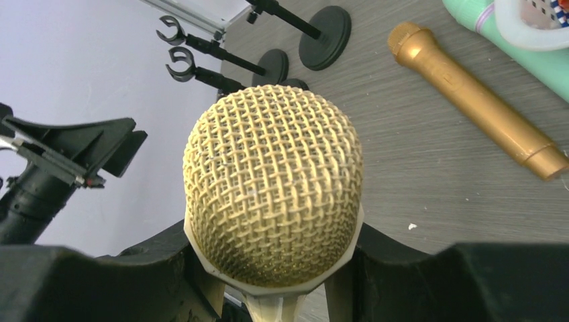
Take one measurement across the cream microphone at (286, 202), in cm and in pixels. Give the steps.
Physical size ≈ 4.8 cm
Opposite edges: (186, 204), (359, 202)
Size in pixels = √((359 - 186)² + (204 - 202)²) = 173 px
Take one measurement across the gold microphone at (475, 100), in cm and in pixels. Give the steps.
Physical size ≈ 22.8 cm
Opposite edges: (394, 28), (557, 174)
Size in pixels = √((557 - 394)² + (174 - 28)²) = 219 px
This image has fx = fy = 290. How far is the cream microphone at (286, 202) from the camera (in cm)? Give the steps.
Depth = focal length · physical size / size in pixels = 290 · 4.8 / 173 = 8.0 cm
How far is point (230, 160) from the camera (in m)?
0.075
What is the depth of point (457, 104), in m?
0.304
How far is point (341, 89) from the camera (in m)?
0.466
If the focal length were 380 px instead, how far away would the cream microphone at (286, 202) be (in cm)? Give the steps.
Depth = focal length · physical size / size in pixels = 380 · 4.8 / 173 = 10.5 cm
